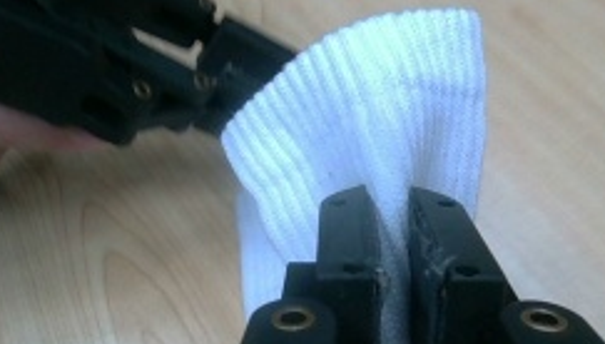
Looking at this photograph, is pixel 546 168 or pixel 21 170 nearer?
pixel 546 168

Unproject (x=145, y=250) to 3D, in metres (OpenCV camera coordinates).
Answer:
(-0.061, 0.031, 0.215)

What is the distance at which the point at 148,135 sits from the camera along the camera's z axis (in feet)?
0.824

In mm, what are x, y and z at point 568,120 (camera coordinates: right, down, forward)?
(115, -22, 229)

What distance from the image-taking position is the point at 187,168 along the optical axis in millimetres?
237

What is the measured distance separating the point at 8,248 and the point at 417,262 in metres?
0.194

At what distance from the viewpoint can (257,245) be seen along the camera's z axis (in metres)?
0.204

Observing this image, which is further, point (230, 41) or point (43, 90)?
point (230, 41)

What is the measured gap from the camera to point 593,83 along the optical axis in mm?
240

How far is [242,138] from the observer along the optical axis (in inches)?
4.27

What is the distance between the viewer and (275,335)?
6.6cm

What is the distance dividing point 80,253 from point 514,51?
0.213 metres

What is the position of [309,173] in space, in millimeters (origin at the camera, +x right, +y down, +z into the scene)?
(2, 0, 100)

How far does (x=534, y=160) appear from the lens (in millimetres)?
219

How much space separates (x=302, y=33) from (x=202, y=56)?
3.64 inches

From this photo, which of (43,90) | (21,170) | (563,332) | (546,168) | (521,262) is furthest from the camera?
(21,170)

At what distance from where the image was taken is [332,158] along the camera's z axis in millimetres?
99

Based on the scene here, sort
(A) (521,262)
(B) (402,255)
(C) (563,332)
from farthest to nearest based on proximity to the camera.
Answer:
(A) (521,262) > (B) (402,255) > (C) (563,332)

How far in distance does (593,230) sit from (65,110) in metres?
0.185

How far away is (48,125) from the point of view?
0.169 meters

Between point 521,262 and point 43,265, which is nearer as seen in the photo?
point 521,262

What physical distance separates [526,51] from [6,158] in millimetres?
247

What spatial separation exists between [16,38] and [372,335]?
11.5 centimetres
